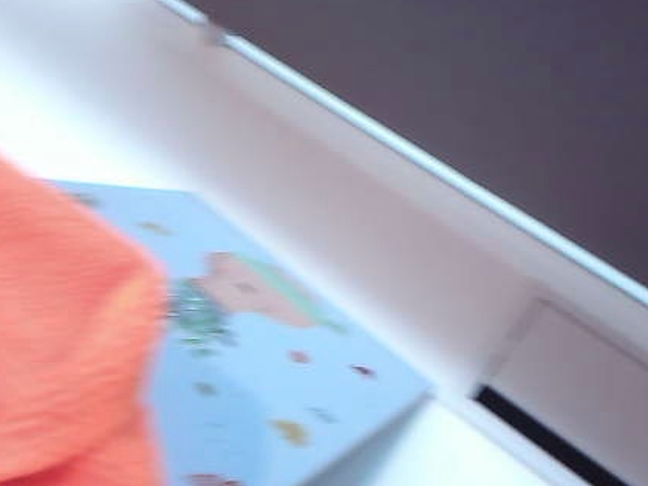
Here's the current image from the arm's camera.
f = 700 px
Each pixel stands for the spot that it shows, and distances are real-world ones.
Point [622, 104] lies at a distance from point [64, 64] of about 39 cm.
From the camera's viewpoint, the closer of point [354, 132] and point [283, 277] is point [283, 277].
Measured from the camera, the closer of point [367, 48] and point [622, 104] is point [622, 104].
Behind point [562, 362], at a greater camera distance, sits point [64, 64], by 11 cm.
The distance from point [447, 350] to point [367, 48] is 20 cm.
From the viewpoint of this photo, point [447, 350] is 41 cm away.
As the crow flies, point [283, 277] to point [354, 132] is 16 cm.
